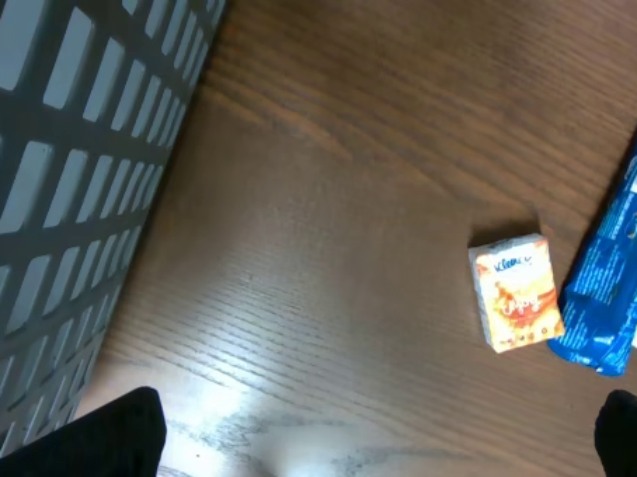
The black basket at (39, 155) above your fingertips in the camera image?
Yes.

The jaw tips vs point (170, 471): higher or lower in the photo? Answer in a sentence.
In the photo, the jaw tips appear higher than point (170, 471).

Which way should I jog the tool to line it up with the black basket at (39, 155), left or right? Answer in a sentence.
Aligning the TCP with the black basket at (39, 155) requires a shift to the left.

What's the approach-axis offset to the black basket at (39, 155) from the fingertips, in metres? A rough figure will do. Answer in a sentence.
For the fingertips to be even with the black basket at (39, 155), the arm must advance 0.06 metres.

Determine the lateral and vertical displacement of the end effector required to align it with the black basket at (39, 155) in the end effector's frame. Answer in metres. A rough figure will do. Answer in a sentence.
In the tool frame, pointing the fingers straight at the black basket at (39, 155) calls for a shift of 0.10 metres left and 0.04 metres up.

